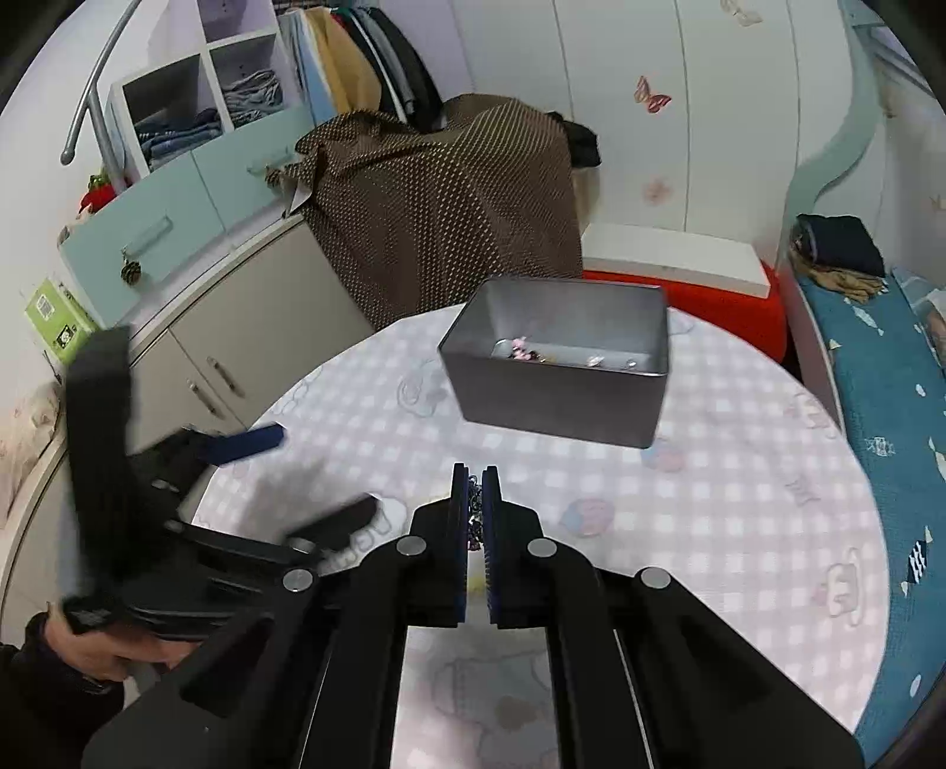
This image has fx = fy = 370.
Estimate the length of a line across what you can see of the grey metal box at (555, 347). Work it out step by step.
True size ≈ 11.2 cm
Edges: (544, 434), (564, 278)
Size in the image = √((564 − 544)² + (434 − 278)²) = 157 px
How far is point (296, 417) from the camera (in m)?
0.32
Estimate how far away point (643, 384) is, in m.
0.18
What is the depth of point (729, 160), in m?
0.79
